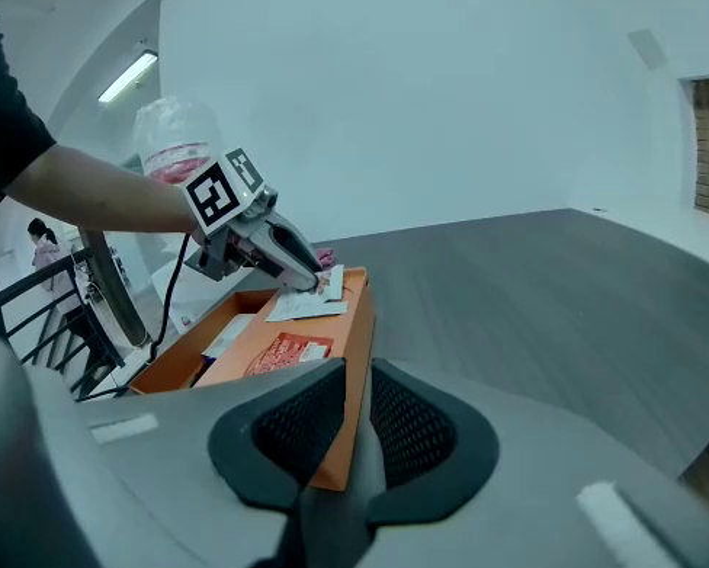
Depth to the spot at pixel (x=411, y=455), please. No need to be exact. 76 mm.
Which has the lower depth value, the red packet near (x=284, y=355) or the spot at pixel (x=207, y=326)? The red packet near (x=284, y=355).
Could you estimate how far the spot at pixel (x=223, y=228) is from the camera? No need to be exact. 211 mm.
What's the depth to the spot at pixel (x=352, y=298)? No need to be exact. 250 mm.
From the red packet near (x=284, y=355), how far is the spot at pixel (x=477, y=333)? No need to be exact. 236 mm.
